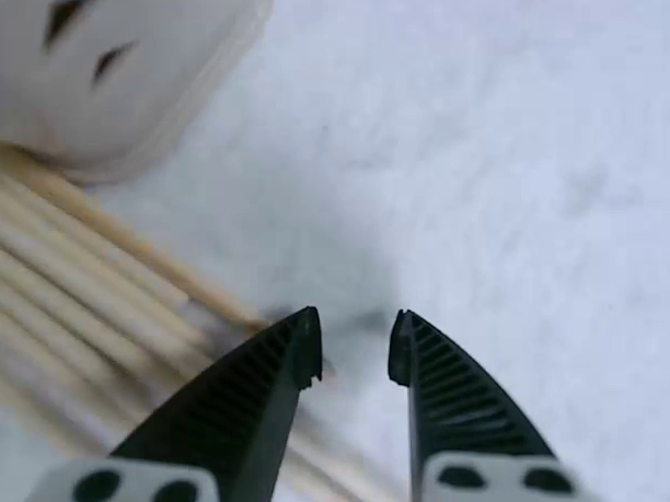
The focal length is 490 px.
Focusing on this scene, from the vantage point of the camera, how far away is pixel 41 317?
0.429 feet

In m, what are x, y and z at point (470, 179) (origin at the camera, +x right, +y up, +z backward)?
(0.041, 0.022, -0.150)

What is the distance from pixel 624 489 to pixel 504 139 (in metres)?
0.121

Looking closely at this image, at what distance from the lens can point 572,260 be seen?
156mm

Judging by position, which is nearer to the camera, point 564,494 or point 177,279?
point 564,494

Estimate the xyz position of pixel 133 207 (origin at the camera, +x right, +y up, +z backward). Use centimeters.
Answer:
(-5.6, 1.2, -13.8)

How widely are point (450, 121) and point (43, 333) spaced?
0.419 ft

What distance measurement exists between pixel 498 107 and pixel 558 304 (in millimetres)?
64

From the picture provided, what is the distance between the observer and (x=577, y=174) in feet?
0.508

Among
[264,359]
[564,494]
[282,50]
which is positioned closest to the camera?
[564,494]

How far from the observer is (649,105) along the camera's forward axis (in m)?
0.157

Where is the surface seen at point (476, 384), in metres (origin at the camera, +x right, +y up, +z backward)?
(0.029, -0.028, -0.102)

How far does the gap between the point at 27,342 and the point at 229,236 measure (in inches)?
2.29

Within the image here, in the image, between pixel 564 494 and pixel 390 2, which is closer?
pixel 564 494

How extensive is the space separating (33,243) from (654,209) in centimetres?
18.5

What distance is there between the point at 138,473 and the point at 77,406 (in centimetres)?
6.9

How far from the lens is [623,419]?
16.1 cm

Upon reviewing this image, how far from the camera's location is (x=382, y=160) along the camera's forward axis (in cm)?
14.6

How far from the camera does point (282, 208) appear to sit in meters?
0.143

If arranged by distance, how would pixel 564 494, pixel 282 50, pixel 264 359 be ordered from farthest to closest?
pixel 282 50 > pixel 264 359 > pixel 564 494

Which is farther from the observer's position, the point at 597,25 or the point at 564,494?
the point at 597,25

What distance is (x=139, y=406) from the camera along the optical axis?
0.135 meters

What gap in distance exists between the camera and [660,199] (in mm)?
159
